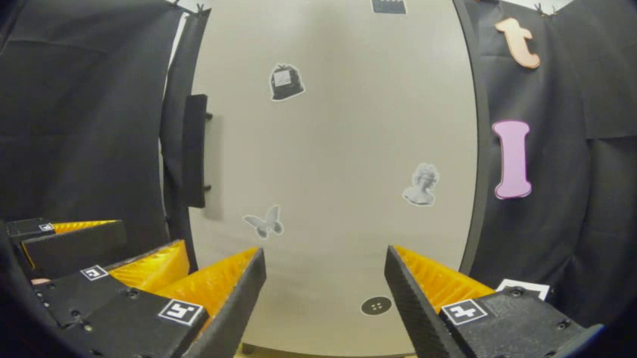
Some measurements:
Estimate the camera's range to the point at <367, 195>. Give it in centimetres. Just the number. 27.1
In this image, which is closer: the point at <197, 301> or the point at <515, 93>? point at <197, 301>
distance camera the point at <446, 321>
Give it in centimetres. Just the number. 6.8
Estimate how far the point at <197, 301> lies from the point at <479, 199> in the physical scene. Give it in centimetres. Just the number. 28.3
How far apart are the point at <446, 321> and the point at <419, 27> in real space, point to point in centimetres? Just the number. 32.7
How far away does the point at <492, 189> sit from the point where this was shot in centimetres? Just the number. 64.8
